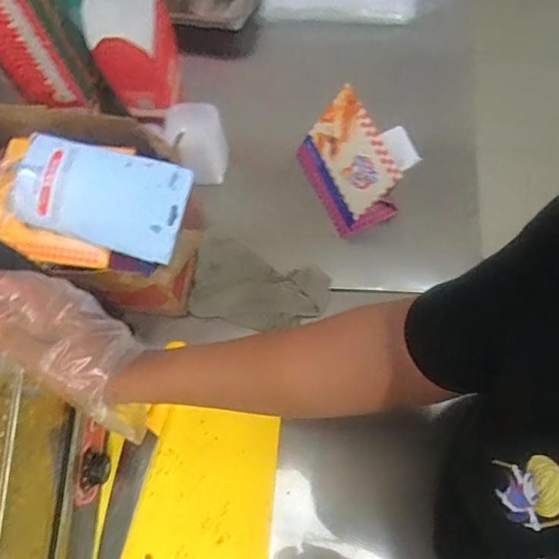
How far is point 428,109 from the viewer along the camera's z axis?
1.236 m

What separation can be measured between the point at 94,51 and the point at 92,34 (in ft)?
0.144

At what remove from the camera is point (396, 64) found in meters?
1.094

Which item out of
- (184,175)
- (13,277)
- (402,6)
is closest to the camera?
(13,277)

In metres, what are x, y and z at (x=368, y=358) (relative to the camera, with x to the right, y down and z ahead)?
(0.081, 0.072, 0.467)

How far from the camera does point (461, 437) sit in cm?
47.1

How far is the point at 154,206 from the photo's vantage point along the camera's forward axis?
606 millimetres

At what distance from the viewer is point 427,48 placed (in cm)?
106.3

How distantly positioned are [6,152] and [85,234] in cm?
20.0

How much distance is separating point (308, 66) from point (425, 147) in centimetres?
40.4

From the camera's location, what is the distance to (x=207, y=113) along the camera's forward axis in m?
0.801

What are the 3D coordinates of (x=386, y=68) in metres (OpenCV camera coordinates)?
(0.225, -0.444, 1.100)

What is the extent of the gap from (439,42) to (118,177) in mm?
772

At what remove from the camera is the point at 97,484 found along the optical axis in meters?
0.691

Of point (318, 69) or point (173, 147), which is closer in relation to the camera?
point (173, 147)

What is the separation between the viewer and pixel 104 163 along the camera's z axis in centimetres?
62.0

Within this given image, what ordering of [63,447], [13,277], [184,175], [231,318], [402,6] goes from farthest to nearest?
1. [402,6]
2. [231,318]
3. [63,447]
4. [184,175]
5. [13,277]

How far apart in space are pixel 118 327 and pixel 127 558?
436 mm

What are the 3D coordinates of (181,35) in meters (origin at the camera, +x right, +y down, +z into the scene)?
(-0.198, -0.492, 1.070)

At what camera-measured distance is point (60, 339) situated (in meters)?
0.419

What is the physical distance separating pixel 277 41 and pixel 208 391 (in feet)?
2.720

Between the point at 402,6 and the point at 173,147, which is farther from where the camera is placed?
the point at 402,6

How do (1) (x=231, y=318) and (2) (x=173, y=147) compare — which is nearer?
(2) (x=173, y=147)
